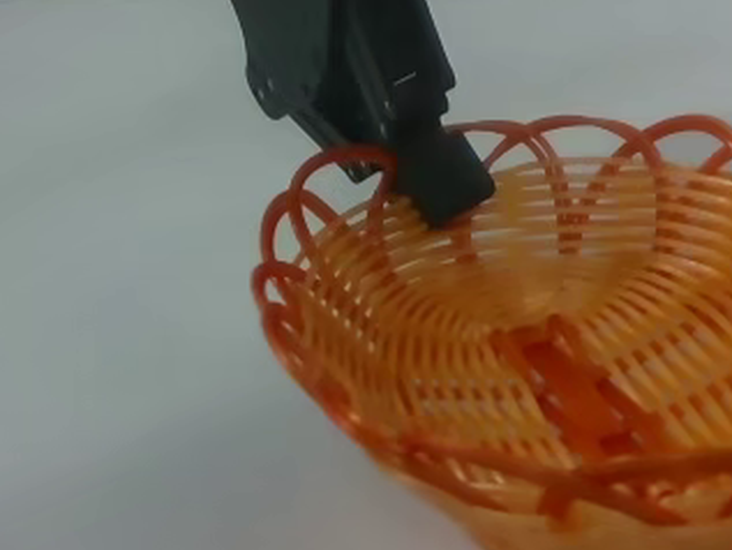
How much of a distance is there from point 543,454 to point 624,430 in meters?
0.02

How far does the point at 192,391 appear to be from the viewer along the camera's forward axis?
0.38 m

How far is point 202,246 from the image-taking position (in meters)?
0.46

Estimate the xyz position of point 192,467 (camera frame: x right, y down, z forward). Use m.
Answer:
(-0.044, 0.049, 0.352)

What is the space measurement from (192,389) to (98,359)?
3.9cm

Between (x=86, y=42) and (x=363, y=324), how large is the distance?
0.38m

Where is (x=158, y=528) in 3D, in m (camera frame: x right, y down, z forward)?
(-0.050, 0.060, 0.332)

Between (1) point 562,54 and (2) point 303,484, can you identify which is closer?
(2) point 303,484

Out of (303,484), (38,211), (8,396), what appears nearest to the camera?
(303,484)

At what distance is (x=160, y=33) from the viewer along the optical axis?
0.68 m

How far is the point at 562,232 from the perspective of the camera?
0.37 m

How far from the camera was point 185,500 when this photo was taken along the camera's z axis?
0.34 m

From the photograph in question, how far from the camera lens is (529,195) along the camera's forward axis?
0.37m

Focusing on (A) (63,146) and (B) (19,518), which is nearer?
(B) (19,518)

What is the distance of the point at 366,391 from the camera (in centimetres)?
33.2

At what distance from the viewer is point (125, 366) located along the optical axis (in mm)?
402

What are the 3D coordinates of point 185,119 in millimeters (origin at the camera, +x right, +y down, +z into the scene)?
(-74, -64, 571)

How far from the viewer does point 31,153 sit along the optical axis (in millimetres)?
562

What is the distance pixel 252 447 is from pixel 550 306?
8.5 centimetres

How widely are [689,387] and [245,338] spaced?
133mm

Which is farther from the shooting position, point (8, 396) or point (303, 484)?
point (8, 396)

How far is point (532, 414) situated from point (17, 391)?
0.15 m

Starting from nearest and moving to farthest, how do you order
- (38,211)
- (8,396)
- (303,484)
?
1. (303,484)
2. (8,396)
3. (38,211)
